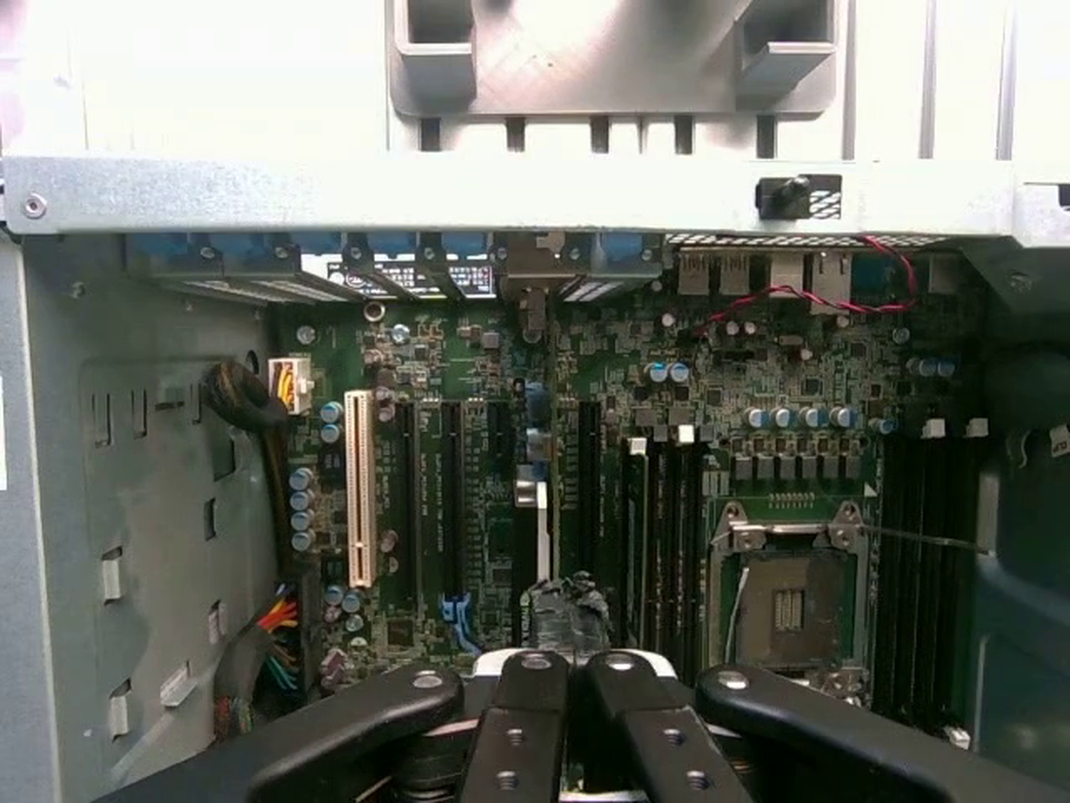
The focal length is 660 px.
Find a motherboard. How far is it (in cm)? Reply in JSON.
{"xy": [644, 467], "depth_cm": 26.9}
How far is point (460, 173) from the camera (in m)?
0.142
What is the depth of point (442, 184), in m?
0.143
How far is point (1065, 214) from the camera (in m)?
0.164
